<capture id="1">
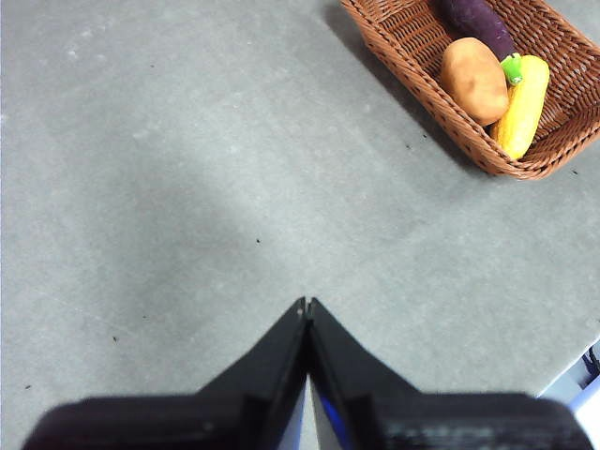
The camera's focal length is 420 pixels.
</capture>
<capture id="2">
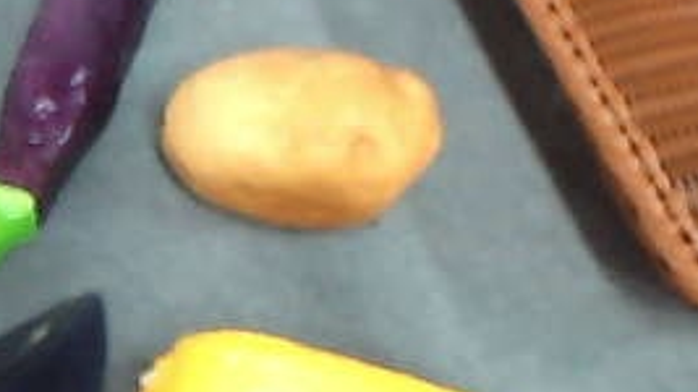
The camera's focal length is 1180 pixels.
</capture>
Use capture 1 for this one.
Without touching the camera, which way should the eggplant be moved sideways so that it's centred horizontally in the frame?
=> left
